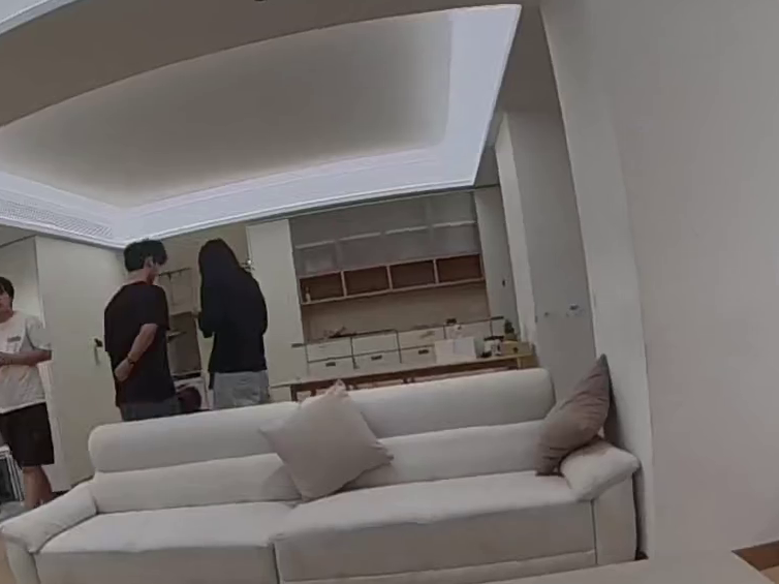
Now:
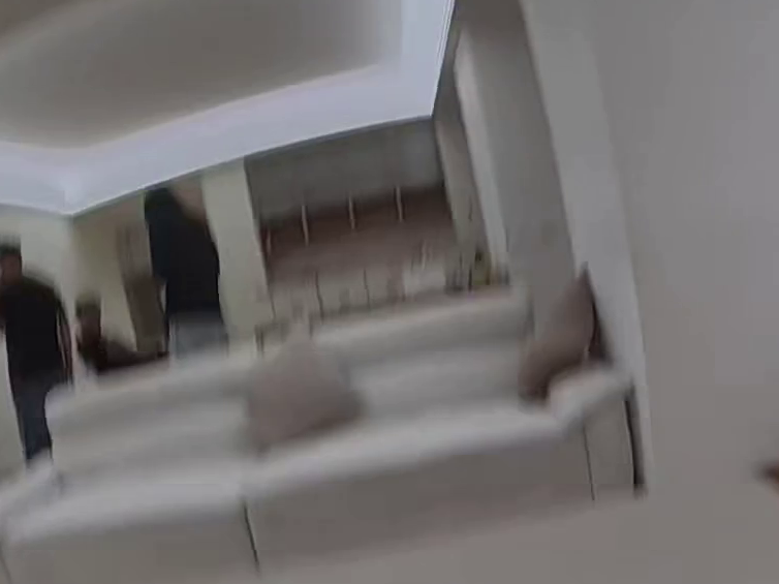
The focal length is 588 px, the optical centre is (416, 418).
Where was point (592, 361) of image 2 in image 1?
[605, 440]
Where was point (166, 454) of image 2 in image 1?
[201, 494]
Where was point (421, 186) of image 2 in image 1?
[457, 255]
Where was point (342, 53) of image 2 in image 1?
[389, 129]
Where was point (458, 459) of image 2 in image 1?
[474, 522]
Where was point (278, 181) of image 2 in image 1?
[321, 237]
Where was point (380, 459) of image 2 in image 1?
[403, 517]
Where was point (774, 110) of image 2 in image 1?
out of view
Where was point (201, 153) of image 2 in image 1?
[248, 204]
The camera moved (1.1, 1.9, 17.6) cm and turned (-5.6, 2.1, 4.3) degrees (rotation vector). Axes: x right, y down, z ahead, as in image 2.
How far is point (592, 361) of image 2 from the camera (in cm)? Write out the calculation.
Same point in image 1: (605, 440)
Lens distortion: small
With the camera's turn undone = (605, 440) rotated by (5.6, -2.1, -4.3) degrees = (581, 369)
Disparity in x = 581 - 592 = -11 px
Pixels from centre = 581 - 416 = 165 px
Depth = (focal length × move right - pixels from centre × move ahead) / disparity = (588 × 1.1 - 165 × 17.6) / (-11) = (646.8 - 2904) / (-11) = -2257.2 / (-11) = 205.2 cm
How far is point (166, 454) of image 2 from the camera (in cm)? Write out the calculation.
Same point in image 1: (201, 494)
Lens distortion: too large to triangulate
Depth ≈ 244.2 cm
